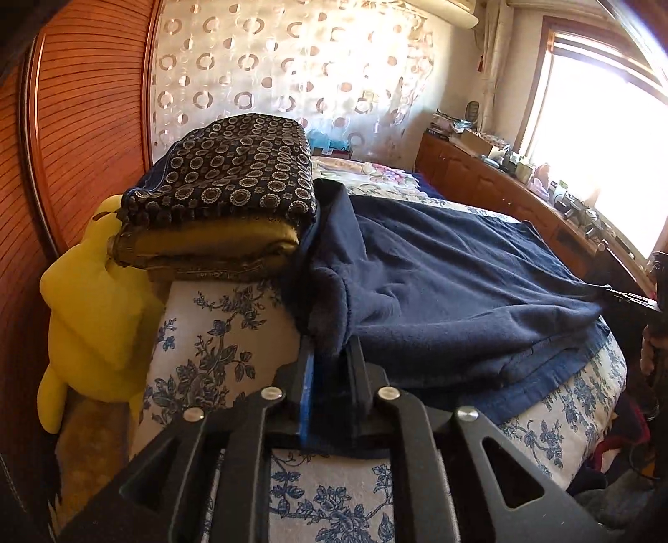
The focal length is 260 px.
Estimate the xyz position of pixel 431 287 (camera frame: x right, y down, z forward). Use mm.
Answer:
(90, 10, 221)

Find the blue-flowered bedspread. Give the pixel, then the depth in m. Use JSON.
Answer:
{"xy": [217, 346], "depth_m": 0.156}

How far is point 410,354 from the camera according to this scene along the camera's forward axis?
0.436 ft

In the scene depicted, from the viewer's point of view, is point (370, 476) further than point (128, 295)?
No

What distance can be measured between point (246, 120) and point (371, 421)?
41.9 centimetres

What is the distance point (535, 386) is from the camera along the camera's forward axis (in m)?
0.146

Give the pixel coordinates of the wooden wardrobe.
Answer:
(84,125)

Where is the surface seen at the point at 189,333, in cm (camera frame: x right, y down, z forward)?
(-10.0, 3.9, 15.6)

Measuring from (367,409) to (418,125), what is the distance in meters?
2.475

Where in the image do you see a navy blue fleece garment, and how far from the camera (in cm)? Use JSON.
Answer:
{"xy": [451, 284], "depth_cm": 23.6}

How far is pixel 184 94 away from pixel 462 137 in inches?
85.37

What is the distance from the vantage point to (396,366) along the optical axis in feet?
0.437

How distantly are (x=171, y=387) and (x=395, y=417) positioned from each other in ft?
0.448

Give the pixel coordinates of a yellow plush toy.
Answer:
(92, 301)

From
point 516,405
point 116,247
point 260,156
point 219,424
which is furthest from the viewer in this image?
point 260,156

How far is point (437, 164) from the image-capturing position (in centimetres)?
193.5

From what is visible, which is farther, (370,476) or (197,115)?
(197,115)

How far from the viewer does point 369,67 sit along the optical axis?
150.1 centimetres

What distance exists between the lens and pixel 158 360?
136mm

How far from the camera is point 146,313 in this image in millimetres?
271

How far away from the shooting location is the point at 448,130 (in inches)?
69.28
